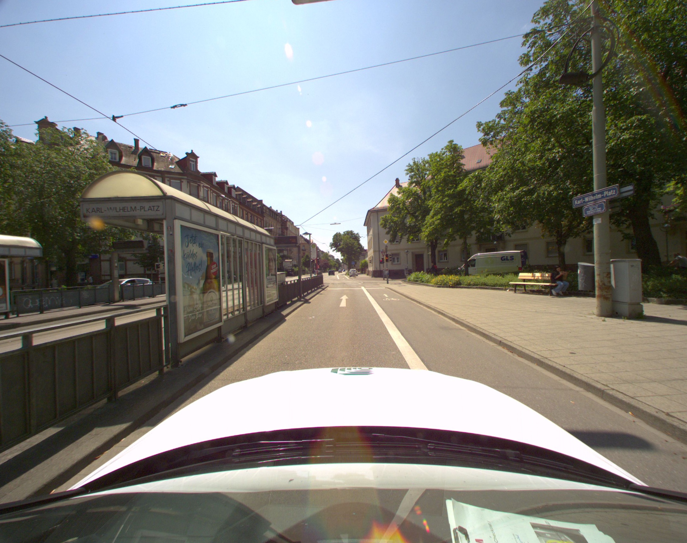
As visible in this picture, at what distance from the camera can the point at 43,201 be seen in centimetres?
1732

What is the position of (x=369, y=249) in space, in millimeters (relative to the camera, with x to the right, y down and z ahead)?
(3891, -3669, 46659)

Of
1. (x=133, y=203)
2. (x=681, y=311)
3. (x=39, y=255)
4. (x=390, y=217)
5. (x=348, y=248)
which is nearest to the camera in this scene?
(x=133, y=203)

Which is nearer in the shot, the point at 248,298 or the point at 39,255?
the point at 248,298

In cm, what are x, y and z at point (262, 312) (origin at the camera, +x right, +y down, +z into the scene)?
(-256, 125, 764)

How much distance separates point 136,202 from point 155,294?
1558cm

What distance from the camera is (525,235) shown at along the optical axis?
95.7ft

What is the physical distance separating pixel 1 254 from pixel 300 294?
1012 centimetres

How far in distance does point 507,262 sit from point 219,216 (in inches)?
852

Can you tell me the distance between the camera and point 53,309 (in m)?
10.7

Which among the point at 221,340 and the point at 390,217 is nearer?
the point at 221,340

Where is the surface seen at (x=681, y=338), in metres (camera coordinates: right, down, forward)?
(5.73, 1.17, 4.43)

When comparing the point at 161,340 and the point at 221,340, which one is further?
the point at 221,340

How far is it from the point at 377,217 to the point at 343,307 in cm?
3117

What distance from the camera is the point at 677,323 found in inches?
207

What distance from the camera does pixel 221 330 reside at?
5204 mm

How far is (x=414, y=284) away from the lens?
21616 mm

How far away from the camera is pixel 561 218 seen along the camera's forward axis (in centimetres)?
1086

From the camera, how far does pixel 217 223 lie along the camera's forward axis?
204 inches

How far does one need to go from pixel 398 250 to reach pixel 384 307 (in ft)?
96.6

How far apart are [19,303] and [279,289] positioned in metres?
9.68

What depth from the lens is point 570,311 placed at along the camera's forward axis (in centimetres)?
700

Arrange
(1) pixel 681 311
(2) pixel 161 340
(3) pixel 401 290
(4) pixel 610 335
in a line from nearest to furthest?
(2) pixel 161 340 → (4) pixel 610 335 → (1) pixel 681 311 → (3) pixel 401 290
